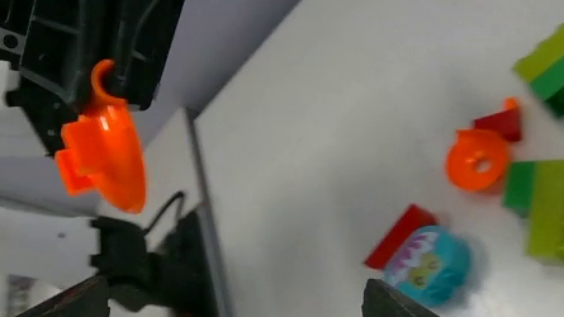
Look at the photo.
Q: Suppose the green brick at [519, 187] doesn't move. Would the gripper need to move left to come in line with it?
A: no
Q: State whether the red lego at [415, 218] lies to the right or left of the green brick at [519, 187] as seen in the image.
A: left
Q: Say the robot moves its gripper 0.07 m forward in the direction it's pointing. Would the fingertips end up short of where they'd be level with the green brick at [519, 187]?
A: yes
